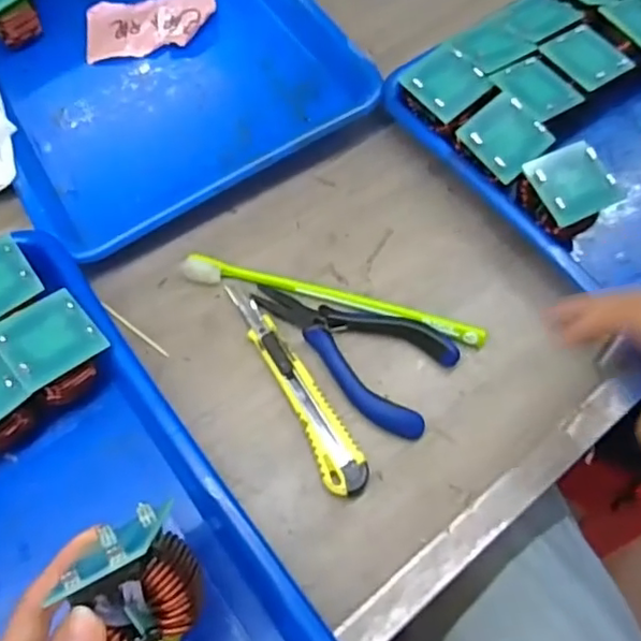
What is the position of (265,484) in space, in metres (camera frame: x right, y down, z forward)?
(-0.031, 0.090, 0.360)

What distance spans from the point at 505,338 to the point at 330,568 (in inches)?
6.49

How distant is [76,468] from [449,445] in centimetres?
20.8

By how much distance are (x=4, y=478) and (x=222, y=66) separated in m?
0.32

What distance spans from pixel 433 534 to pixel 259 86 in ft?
1.05

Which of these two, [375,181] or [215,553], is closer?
[215,553]

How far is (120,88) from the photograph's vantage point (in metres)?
0.47

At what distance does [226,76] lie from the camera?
0.46 m

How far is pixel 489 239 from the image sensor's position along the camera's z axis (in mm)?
421

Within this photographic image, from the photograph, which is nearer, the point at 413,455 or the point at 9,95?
the point at 413,455

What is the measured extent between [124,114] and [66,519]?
28.3 centimetres

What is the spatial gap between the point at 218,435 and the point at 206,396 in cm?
2.4

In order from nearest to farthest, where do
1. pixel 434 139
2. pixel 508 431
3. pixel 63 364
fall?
pixel 63 364, pixel 508 431, pixel 434 139

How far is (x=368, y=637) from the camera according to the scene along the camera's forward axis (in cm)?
32.9

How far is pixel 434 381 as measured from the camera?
1.256 feet

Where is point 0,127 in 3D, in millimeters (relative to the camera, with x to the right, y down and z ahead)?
(-214, -129, 408)

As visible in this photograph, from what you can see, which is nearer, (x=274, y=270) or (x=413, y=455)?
(x=413, y=455)

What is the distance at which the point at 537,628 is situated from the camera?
414mm

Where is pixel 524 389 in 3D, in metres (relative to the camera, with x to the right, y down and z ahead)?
(0.117, 0.039, 0.379)

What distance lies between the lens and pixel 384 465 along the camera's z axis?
14.30 inches

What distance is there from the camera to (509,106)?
1.305 feet

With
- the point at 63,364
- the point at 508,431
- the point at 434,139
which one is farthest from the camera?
the point at 434,139

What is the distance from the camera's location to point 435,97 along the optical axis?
40.8 cm
